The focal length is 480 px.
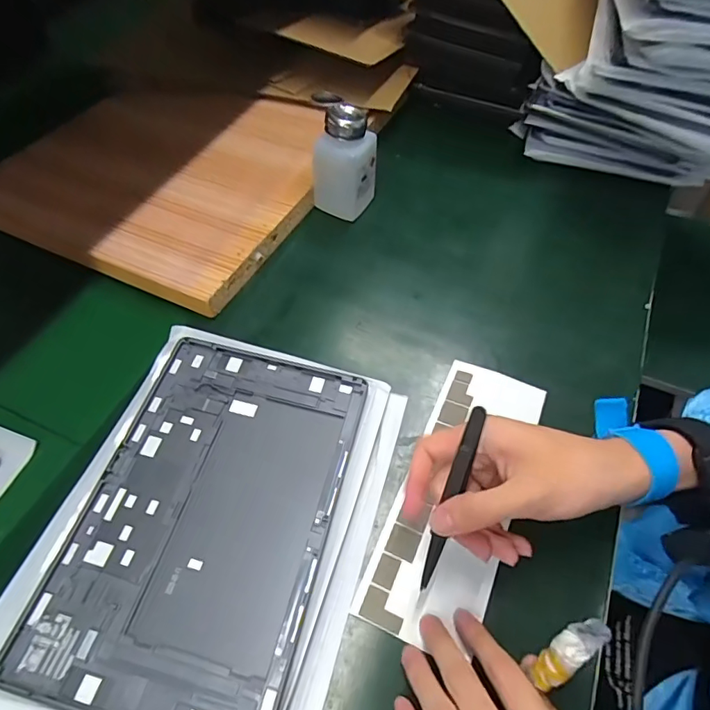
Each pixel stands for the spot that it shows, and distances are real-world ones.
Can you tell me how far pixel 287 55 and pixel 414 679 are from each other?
0.665 metres

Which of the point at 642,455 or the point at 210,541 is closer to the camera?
the point at 642,455

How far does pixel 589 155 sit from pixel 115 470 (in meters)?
0.578

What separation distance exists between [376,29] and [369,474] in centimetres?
59.6

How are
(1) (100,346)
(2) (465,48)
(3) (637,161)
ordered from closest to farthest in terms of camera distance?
(1) (100,346) → (3) (637,161) → (2) (465,48)

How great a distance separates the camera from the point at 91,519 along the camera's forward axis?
0.337m

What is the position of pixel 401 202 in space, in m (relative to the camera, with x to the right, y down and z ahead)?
(0.053, -0.174, 0.554)

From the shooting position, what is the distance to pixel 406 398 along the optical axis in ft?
1.334

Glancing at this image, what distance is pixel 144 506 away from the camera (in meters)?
0.343

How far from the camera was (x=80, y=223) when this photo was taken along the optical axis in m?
0.518

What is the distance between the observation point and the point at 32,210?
542 millimetres

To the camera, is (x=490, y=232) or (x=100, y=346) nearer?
(x=100, y=346)

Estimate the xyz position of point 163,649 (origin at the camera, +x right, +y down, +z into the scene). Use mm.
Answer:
(-117, 180, 295)

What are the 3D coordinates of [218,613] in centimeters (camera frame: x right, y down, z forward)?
(-8.7, 16.5, 30.9)

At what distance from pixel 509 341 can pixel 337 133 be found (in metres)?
0.256

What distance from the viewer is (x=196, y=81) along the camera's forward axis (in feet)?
2.233

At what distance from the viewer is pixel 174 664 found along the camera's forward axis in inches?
11.44

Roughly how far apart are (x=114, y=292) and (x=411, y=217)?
0.325 metres

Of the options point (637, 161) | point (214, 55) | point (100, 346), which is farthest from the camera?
point (214, 55)

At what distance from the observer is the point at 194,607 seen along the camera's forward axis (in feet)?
1.014

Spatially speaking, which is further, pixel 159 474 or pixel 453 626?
pixel 159 474

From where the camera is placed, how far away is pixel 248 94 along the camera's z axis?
2.126ft

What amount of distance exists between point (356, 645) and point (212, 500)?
0.447 ft
